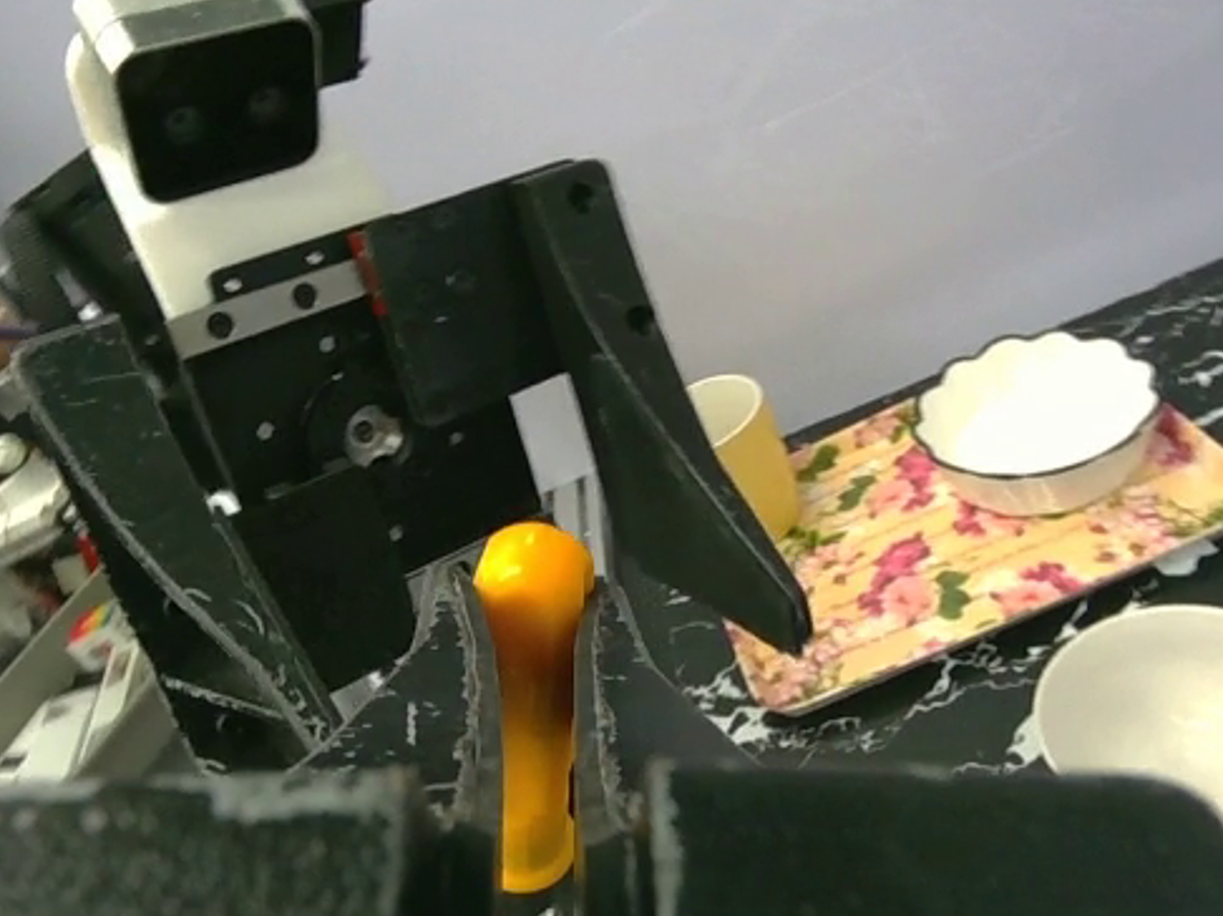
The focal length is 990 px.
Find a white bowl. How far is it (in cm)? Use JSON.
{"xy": [1038, 426], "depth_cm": 58.6}
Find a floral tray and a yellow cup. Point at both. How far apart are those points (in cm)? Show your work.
Floral tray: at (909, 572), depth ~ 60.1 cm
Yellow cup: at (736, 413), depth ~ 65.5 cm
Offset across the image ~ 13.9 cm
Depth offset = 65.5 - 60.1 = 5.4 cm
Straight-line distance = sqrt(offset across the image**2 + depth offset**2) = sqrt(13.9**2 + 5.4**2) = 14.9 cm
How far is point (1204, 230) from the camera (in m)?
0.701
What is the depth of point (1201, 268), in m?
0.685
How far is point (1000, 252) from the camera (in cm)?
72.5
